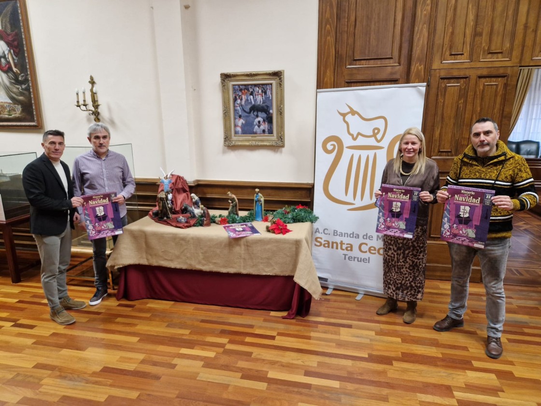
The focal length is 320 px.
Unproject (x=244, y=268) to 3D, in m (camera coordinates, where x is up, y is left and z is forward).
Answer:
(-0.56, 0.22, 2.72)

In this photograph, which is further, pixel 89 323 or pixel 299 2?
pixel 299 2

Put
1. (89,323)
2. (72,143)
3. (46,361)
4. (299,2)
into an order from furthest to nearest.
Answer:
(72,143), (299,2), (89,323), (46,361)

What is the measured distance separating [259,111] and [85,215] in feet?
6.36

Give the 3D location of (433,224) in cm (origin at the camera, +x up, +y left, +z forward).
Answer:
(-23, -168, 331)

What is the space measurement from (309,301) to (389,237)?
33.4 inches

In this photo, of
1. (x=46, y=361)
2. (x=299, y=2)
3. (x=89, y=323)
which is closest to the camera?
(x=46, y=361)

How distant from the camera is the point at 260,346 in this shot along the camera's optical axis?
7.70ft

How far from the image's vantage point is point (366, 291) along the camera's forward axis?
3.08m

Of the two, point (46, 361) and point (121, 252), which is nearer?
point (46, 361)

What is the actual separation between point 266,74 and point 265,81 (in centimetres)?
7

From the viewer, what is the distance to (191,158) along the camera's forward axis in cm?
359

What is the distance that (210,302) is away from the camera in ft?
9.52

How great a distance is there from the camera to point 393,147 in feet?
9.31

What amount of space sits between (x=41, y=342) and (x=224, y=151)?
2.37 metres

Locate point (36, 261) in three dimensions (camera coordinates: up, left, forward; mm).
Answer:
(-703, 2800, 3836)

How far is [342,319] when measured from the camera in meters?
2.68

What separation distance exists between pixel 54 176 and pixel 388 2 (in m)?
3.23

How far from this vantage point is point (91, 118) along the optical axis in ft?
12.3

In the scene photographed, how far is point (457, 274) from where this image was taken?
7.87 ft

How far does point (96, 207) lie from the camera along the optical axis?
2.56 metres

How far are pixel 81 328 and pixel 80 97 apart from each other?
261 centimetres

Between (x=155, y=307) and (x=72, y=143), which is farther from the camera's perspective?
(x=72, y=143)
